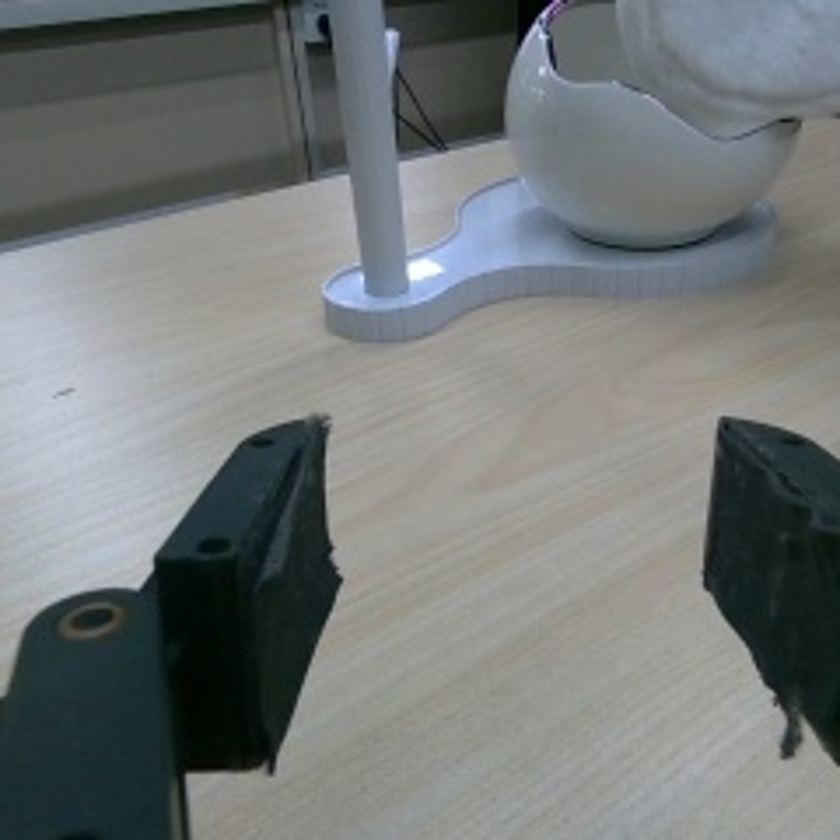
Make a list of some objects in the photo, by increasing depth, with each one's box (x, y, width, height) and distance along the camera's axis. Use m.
- white round ceramic pot: [504, 0, 298, 248], 0.316 m
- gray stand: [326, 178, 451, 165], 0.373 m

